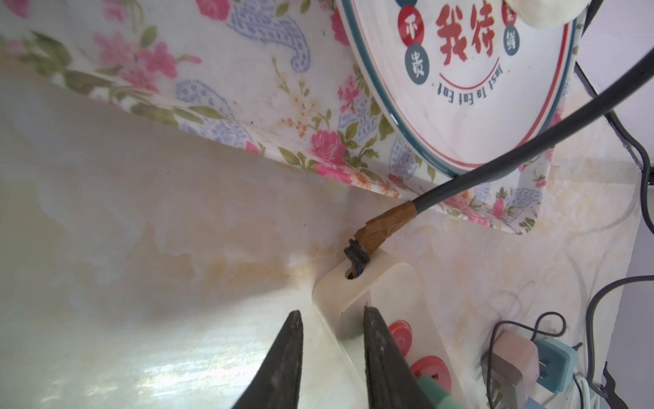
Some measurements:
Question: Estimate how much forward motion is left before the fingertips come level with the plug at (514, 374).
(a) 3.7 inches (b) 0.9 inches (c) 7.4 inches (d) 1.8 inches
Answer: (d)

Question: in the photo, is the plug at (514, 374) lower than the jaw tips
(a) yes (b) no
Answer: (a)

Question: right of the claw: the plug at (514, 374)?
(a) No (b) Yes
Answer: (b)

